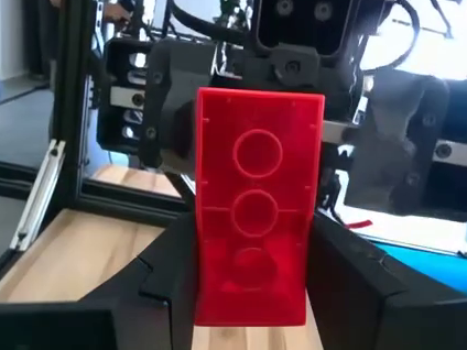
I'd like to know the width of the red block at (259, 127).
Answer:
About 0.030 m
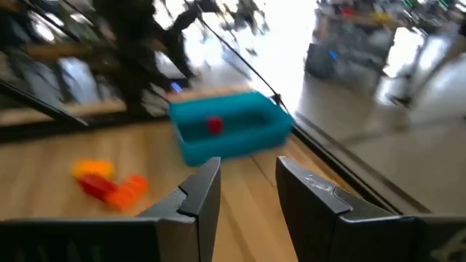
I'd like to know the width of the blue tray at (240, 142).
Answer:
About 0.268 m
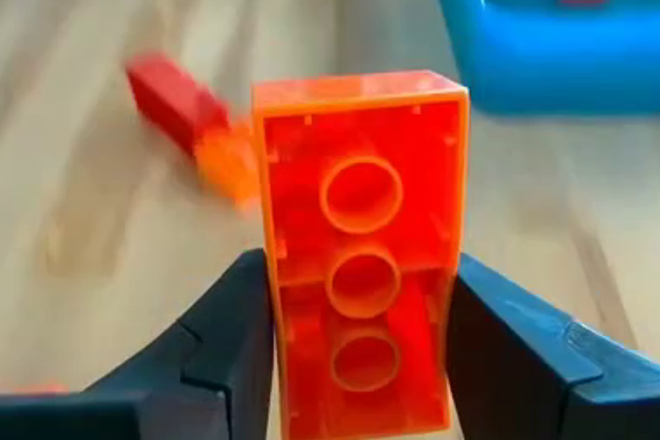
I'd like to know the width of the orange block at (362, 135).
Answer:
About 0.031 m
